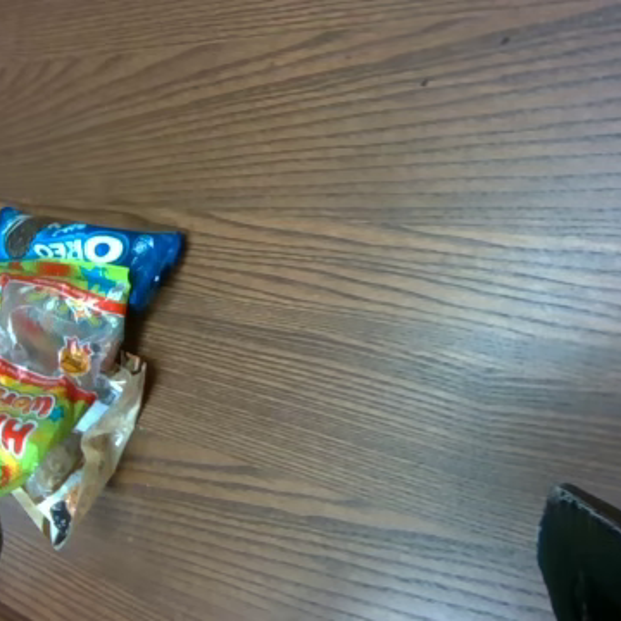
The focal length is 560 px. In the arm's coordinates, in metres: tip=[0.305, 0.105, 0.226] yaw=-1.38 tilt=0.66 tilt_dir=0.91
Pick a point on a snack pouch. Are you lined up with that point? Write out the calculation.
Snack pouch: pixel (31, 238)
Going straight down, the gripper lands at: (466, 391)
Gap right in the picture ≈ -0.308 m
Gap up in the picture ≈ 0.103 m
Picture right, in the arm's axes = (cos(yaw), sin(yaw)) = (cos(-1.38), sin(-1.38)) = (0.190, -0.982)
Picture up, in the arm's axes = (-sin(yaw), cos(yaw)) = (0.982, 0.190)
Move = gap right · picture right + gap up · picture up = -0.308 · (0.190, -0.982) + 0.103 · (0.982, 0.190) = (0.043, 0.322) m
New position = tip + move = (0.305, 0.105) + (0.043, 0.322) = (0.348, 0.427) m
Length of the move = √(0.043² + 0.322²) = 0.325 m
Lined up (within 0.02 m)? 0.325 ≥ 0.02, so no
